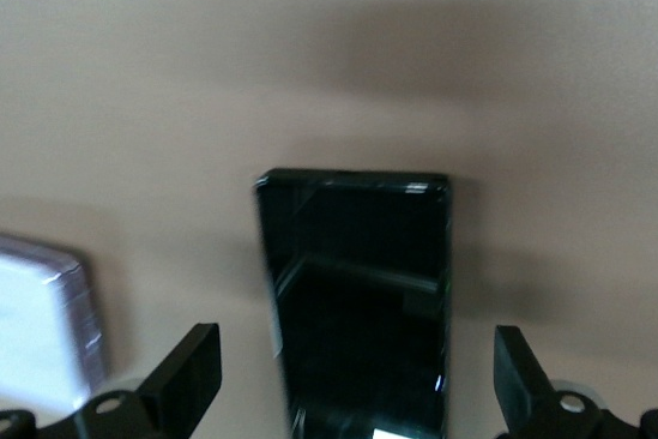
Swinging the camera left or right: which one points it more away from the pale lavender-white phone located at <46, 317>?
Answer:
right
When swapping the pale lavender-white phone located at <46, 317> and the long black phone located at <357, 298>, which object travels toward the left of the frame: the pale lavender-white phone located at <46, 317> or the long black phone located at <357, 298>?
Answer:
the long black phone
